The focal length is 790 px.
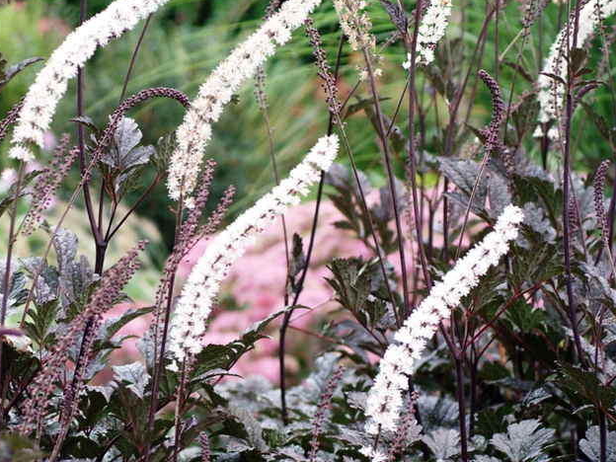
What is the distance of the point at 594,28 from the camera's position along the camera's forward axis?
1593mm

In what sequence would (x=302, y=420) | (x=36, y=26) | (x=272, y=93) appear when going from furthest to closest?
(x=36, y=26)
(x=272, y=93)
(x=302, y=420)

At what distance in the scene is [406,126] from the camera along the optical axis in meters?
3.19

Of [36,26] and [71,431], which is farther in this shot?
[36,26]

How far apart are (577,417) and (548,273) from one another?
315 millimetres

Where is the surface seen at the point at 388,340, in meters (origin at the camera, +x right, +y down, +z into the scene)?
(0.15, 0.20, 1.48)

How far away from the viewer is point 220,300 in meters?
3.65

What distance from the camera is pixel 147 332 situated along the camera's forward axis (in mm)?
1353

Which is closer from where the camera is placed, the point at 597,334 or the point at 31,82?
the point at 597,334

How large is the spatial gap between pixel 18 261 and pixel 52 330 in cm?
14

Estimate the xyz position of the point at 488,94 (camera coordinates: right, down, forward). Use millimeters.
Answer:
(755, -573, 3301)

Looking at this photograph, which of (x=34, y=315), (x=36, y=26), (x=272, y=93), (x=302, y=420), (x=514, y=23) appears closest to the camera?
(x=34, y=315)

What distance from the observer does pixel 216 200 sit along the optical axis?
562 centimetres

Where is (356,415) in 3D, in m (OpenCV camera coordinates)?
(0.09, 0.34, 1.46)

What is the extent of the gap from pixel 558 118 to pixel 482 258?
449 millimetres

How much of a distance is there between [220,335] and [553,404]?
6.20 feet

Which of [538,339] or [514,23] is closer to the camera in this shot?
[538,339]

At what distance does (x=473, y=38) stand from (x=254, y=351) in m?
1.57

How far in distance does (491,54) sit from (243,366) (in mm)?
1556

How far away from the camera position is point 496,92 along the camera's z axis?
3.50 ft

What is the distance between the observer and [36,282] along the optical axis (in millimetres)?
1090

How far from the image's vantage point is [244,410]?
1293mm

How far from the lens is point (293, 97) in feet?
18.5
